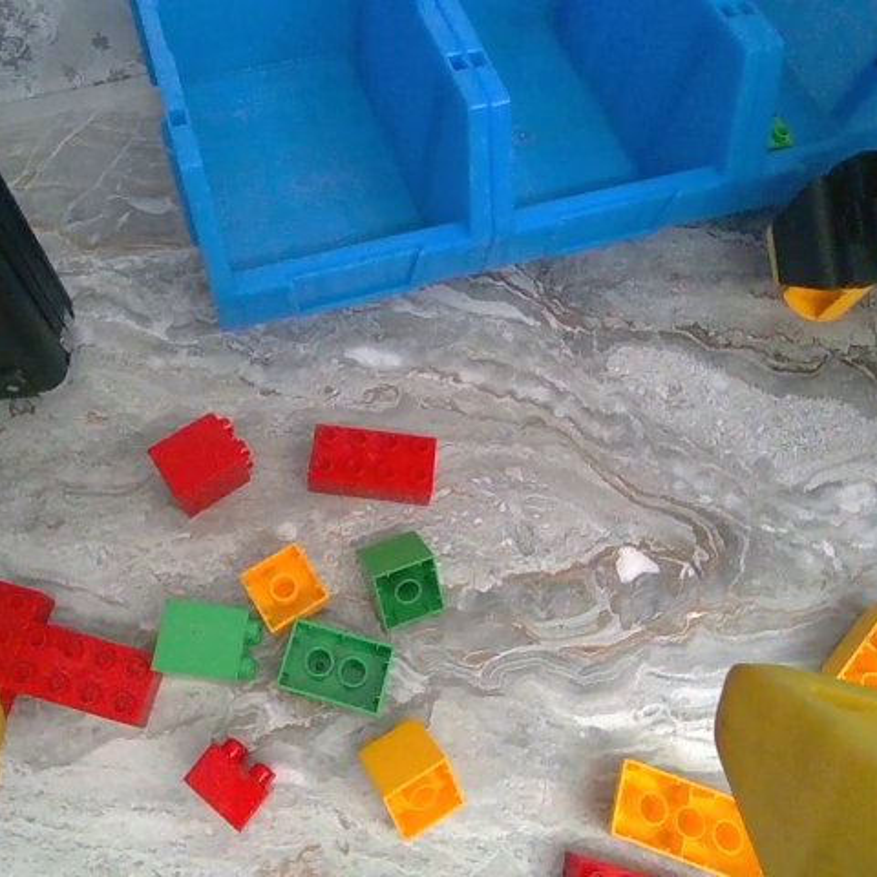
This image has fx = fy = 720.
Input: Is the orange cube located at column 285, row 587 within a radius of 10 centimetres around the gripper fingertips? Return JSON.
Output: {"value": false}
